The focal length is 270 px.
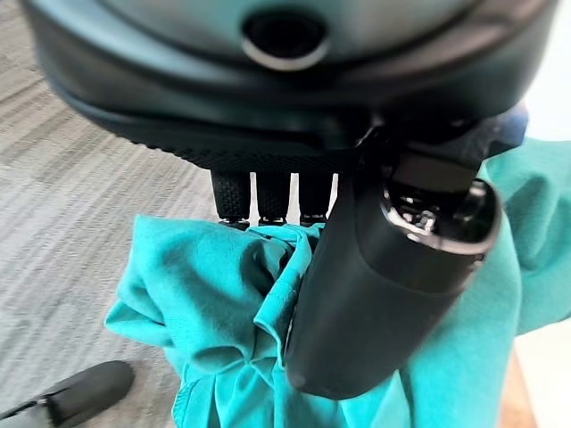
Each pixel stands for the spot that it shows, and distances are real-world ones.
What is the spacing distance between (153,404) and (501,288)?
570 mm

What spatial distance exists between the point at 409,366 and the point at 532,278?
2.24 inches

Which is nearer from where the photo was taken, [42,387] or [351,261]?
[351,261]

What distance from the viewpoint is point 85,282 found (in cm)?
49.8

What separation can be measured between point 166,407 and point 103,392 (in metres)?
0.114

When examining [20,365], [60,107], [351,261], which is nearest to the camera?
[351,261]

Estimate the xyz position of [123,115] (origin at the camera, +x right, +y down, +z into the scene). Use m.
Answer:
(-0.034, -0.022, 0.053)

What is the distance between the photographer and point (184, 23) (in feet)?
0.140

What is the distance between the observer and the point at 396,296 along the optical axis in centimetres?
6.0

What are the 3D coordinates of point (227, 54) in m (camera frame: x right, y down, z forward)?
(-0.012, -0.028, 0.045)

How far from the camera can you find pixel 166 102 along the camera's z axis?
5.1 centimetres

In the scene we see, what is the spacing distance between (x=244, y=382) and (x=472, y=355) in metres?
0.078

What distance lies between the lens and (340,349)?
0.075m

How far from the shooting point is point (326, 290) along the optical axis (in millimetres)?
71

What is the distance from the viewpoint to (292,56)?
0.149 feet

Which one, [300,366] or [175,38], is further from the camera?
[300,366]

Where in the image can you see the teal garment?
[215,302]

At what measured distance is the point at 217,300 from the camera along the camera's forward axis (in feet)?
0.310
